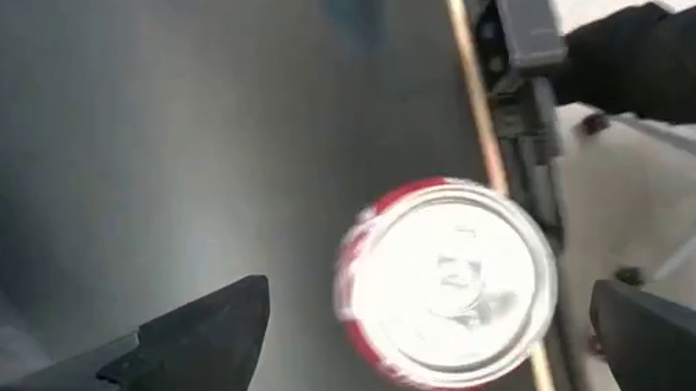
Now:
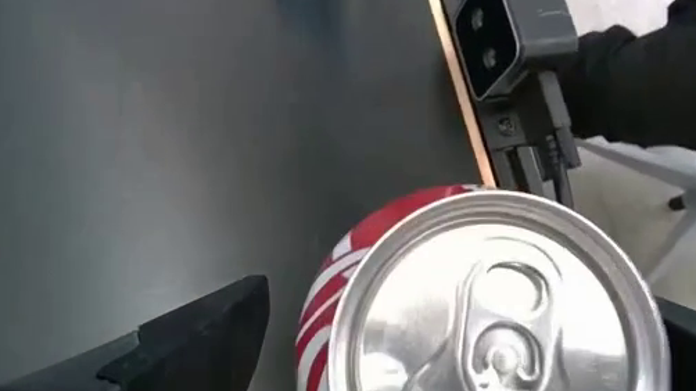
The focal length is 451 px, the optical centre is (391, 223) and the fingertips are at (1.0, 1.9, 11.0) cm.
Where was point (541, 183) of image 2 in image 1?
[535, 167]
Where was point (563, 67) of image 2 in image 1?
[554, 72]
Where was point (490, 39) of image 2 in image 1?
[495, 48]
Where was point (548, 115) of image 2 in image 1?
[538, 113]
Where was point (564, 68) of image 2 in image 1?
[556, 73]
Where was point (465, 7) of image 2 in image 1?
[482, 16]
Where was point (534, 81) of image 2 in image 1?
[529, 84]
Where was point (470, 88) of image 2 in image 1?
[484, 84]
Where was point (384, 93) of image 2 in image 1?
[411, 89]
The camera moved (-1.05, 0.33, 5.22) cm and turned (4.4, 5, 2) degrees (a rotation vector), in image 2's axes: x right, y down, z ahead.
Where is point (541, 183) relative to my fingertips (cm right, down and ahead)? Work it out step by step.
Match in image 1: (535, 167)
Lens distortion: small
With the camera's turn undone = (535, 167) rotated by (-4.4, -5, -2) degrees = (491, 199)
Disparity in x = 491 - 541 = -50 px
Pixels from centre = 491 - 391 = 100 px
Depth = (focal length * move right - pixels from centre * move ahead) / disparity = (451 * (-1.05) - 100 * 5.22) / (-50) = (-473.55 - 522) / (-50) = -995.55 / (-50) = 19.9 cm
Right of the camera = (x - centre x) * depth / focal length = (541 - 391) * 19.9 / 451 = 6.6 cm
Down from the camera = (y - centre y) * depth / focal length = (183 - 223) * 19.9 / 451 = -1.8 cm
Offset = (right, down, depth) - fingertips = (6.6, -1.8, 19.9) - (1.0, 1.9, 11.0) = (5.6, -3.7, 8.9) cm
If I closed now, would that point be between the fingertips? no
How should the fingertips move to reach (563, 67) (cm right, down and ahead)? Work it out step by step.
Match in image 1: (554, 72)
Lens distortion: small
With the camera's turn undone = (554, 72) rotated by (-4.4, -5, -2) degrees = (503, 108)
Disparity in x = 503 - 563 = -60 px
Pixels from centre = 503 - 391 = 112 px
Depth = (focal length * move right - pixels from centre * move ahead) / disparity = (451 * (-1.05) - 112 * 5.22) / (-60) = (-473.55 - 584.64) / (-60) = -1058.19 / (-60) = 17.6 cm
Right of the camera = (x - centre x) * depth / focal length = (563 - 391) * 17.6 / 451 = 6.7 cm
Down from the camera = (y - centre y) * depth / focal length = (67 - 223) * 17.6 / 451 = -6.1 cm
Offset = (right, down, depth) - fingertips = (6.7, -6.1, 17.6) - (1.0, 1.9, 11.0) = (5.7, -8.0, 6.6) cm
If I closed now, would that point be between the fingertips? no
